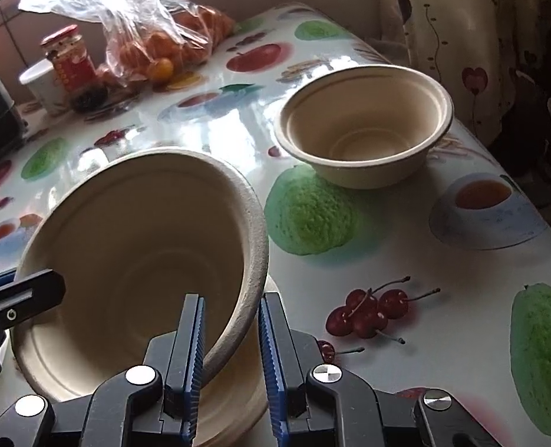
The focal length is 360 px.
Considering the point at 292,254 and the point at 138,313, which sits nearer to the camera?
the point at 138,313

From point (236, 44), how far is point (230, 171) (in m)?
0.47

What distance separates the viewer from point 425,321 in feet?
0.60

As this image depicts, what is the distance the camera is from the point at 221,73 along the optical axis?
464 millimetres

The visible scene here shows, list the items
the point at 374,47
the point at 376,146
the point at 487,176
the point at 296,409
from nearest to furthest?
the point at 296,409, the point at 487,176, the point at 376,146, the point at 374,47

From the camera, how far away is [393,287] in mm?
204

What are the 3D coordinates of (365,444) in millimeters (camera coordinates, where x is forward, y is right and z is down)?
(58, 18, 42)

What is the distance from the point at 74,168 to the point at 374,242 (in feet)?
1.12

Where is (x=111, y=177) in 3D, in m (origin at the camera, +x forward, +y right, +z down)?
(0.176, -0.085, -0.024)

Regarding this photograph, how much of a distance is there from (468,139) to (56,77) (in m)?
0.57

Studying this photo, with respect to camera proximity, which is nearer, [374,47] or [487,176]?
[487,176]

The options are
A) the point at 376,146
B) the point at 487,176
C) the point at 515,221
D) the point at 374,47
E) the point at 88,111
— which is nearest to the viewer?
the point at 515,221

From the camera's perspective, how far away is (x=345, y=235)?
238mm

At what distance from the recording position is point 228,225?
16.2 cm

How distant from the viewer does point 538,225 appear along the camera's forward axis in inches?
8.02

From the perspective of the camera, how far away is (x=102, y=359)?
0.15 meters

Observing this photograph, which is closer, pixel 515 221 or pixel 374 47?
pixel 515 221

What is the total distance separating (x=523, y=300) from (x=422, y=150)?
108mm

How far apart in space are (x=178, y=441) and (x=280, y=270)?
17.0cm

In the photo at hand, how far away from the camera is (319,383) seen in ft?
0.25

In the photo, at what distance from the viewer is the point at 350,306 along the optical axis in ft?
0.67

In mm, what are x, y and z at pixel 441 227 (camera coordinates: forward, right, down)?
(221, 109, 3)

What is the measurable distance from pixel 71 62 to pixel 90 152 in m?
0.17
